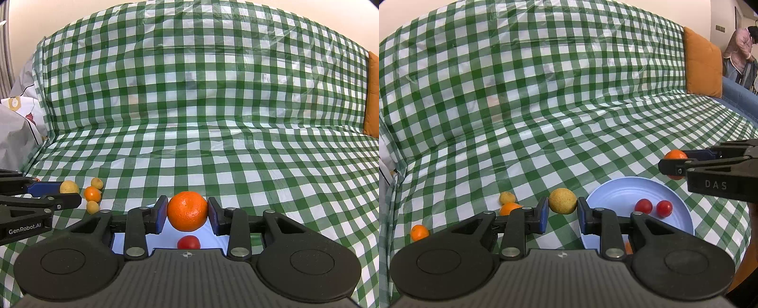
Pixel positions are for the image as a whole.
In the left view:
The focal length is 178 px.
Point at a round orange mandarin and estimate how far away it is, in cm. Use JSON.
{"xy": [187, 211], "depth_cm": 12.7}
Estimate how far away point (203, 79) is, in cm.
51.0
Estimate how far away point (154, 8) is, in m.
0.404
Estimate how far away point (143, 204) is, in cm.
32.7
